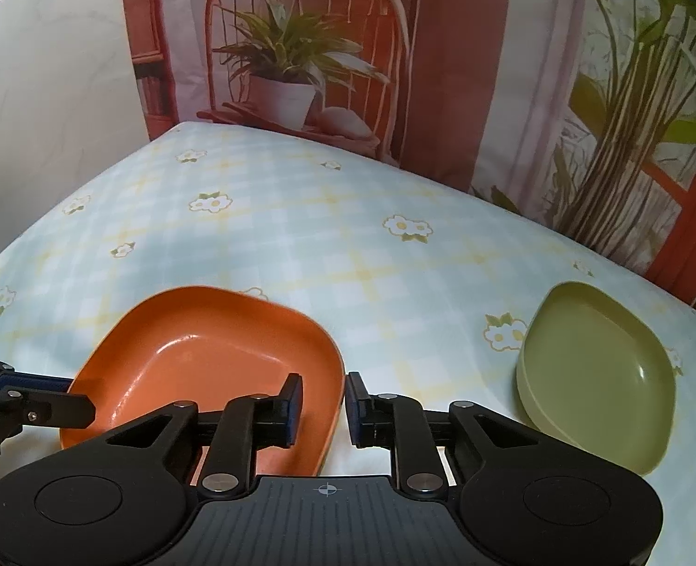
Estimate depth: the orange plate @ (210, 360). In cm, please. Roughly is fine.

Judging by eye, the orange plate @ (210, 360) is 19cm from the camera.

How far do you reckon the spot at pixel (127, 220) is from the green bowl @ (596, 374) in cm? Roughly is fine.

The real-world distance between the spot at pixel (127, 220) and the green bowl @ (596, 374) is approximately 47cm.

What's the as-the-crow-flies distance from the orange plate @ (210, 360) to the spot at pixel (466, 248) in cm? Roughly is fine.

The Euclidean distance from the orange plate @ (210, 360) to the spot at pixel (466, 248) measures 24cm.

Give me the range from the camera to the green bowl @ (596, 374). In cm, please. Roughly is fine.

The distance between the lens and the green bowl @ (596, 374) is 22cm.

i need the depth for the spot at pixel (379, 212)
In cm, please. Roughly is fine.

The z-distance from the camera to the spot at pixel (379, 212) is 34cm.

